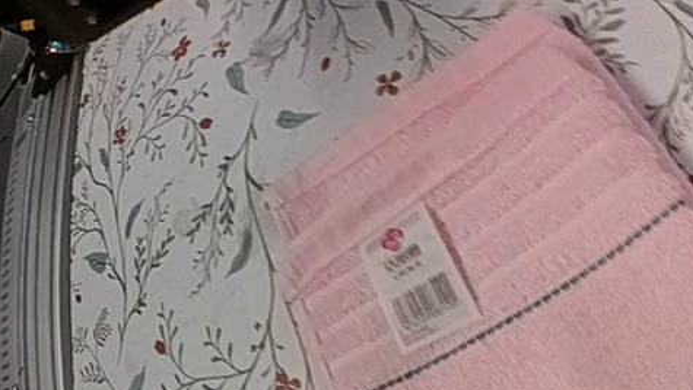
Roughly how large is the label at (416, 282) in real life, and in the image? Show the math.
Real span ≈ 4.6 cm
Endpoints: (388, 225), (443, 336)
Span in the image = √((443 − 388)² + (336 − 225)²) = 124 px
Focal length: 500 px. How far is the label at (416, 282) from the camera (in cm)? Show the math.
Distance from the camera = focal length × real span ÷ span in the image = 500 × 4.6 ÷ 124 = 18.5 cm
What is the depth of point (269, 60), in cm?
26.4
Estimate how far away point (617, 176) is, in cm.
13.8
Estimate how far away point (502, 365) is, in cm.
15.6
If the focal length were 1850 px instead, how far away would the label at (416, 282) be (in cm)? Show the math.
Distance from the camera = focal length × real span ÷ span in the image = 1850 × 4.6 ÷ 124 = 68.6 cm
